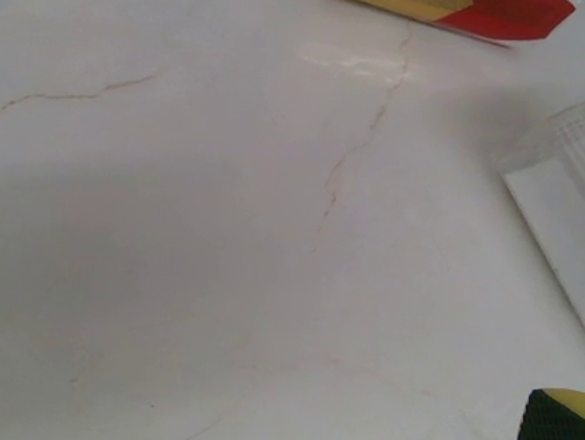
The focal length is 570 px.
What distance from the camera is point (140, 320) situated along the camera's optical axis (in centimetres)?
22.7

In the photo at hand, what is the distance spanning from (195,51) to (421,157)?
0.132 m

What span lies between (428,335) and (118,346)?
0.139m

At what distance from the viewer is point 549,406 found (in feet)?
0.295

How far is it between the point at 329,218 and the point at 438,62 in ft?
0.434

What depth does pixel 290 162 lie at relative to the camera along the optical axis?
0.281m

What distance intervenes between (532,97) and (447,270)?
0.139 m

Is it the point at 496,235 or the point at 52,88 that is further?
the point at 496,235

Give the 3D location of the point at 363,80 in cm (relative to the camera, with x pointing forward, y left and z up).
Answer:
(31.9, -3.9, 7.8)

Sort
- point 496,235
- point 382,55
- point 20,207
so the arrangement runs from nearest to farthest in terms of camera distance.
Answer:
point 20,207, point 496,235, point 382,55

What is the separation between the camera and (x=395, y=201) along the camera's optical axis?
11.49 inches

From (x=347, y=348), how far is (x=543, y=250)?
0.402 feet

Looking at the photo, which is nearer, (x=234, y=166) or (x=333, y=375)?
(x=333, y=375)

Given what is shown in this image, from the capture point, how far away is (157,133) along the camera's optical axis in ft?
0.867

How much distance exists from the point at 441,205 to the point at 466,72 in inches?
3.76

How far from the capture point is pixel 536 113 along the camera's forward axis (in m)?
0.350

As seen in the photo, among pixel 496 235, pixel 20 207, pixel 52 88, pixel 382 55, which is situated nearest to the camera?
pixel 20 207

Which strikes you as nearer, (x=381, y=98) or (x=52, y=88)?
(x=52, y=88)

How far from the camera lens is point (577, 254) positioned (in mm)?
305

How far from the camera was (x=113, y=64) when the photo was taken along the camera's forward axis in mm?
272

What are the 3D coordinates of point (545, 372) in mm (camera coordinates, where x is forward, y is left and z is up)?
(279, -117, -71)

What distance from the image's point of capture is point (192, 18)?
299 millimetres

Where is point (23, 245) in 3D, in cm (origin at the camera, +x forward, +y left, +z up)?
(22.4, 11.1, -1.1)
